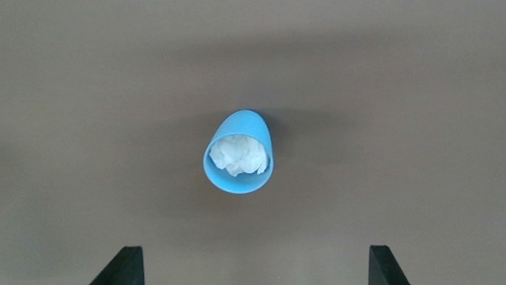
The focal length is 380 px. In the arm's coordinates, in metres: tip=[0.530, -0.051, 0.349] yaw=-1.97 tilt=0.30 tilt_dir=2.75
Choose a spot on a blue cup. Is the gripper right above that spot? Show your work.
Blue cup: pixel (244, 122)
Going straight down, the gripper lands at: (272, 52)
Offset right in the image ≈ -0.034 m
Offset up in the image ≈ -0.069 m
Image right, in the arm's axes = (cos(yaw), sin(yaw)) = (cos(-1.97), sin(-1.97)) = (-0.389, -0.921)
Image up, in the arm's axes = (-sin(yaw), cos(yaw)) = (0.921, -0.389)
Move = offset right · image right + offset up · image up = -0.034 · (-0.389, -0.921) + (-0.069) · (0.921, -0.389) = (-0.050, 0.058) m
Goal = tip + move = (0.530, -0.051) + (-0.050, 0.058) = (0.480, 0.007) m
Length of the move = √((-0.050)² + 0.058²) = 0.077 m
Lined up (within 0.02 m)? 0.077 ≥ 0.02, so no
